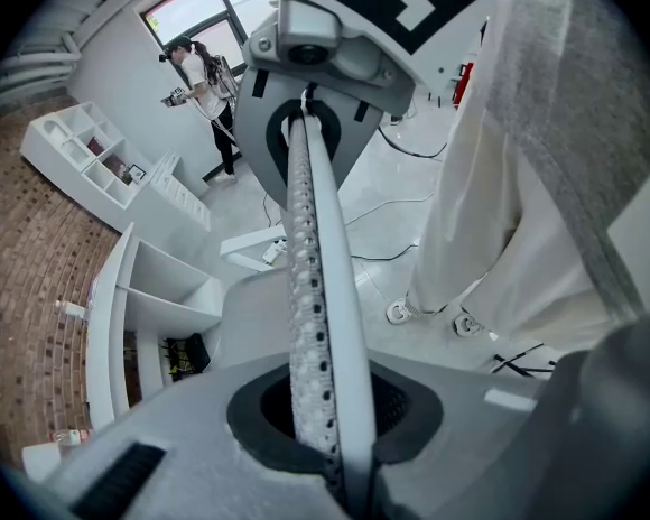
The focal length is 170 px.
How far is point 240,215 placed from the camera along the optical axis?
1515 millimetres

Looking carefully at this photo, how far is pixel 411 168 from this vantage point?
120.2 cm

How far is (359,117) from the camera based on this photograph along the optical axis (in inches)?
3.48

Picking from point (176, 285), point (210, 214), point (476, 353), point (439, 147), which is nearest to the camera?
point (476, 353)

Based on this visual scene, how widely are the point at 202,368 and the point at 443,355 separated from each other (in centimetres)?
147.7

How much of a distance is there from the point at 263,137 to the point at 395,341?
34.89 inches

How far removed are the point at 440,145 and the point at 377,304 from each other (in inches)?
65.52

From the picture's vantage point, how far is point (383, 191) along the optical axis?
45.71 inches

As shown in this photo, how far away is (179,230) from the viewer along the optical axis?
1.325 metres

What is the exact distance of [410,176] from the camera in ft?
3.821

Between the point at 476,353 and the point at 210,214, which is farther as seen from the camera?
the point at 210,214

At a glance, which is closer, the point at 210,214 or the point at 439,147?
the point at 439,147

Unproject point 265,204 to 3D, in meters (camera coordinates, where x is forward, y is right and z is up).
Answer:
(1.475, -0.550, 0.510)

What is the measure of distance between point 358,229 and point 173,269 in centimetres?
125.1

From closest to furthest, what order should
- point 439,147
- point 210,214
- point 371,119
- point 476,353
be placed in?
point 371,119
point 476,353
point 439,147
point 210,214

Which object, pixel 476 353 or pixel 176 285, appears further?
pixel 176 285

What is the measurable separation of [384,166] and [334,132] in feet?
4.797

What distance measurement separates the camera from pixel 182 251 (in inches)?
58.38

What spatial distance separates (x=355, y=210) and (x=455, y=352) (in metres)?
1.035

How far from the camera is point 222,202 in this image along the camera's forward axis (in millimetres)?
1729

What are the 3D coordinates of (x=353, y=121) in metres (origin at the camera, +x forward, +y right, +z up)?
(0.090, 0.018, 0.089)

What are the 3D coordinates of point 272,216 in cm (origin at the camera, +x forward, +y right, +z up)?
(136.4, -43.5, 36.1)

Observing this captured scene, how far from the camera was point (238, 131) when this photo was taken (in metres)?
0.083
